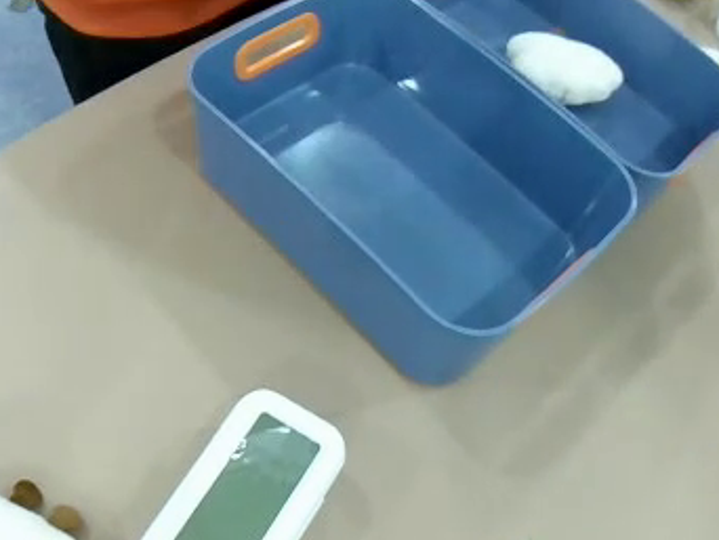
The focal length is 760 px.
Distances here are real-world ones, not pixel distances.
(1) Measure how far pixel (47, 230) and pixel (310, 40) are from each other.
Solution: 24.9 cm.
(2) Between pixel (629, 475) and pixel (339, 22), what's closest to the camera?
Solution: Pixel (629, 475).
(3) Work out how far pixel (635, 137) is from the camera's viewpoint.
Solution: 66.3 cm.
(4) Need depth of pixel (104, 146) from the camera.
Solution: 56.9 cm.
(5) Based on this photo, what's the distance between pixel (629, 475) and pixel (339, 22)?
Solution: 40.9 cm.
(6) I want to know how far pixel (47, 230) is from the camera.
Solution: 52.2 cm.
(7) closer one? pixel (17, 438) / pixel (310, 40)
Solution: Pixel (17, 438).
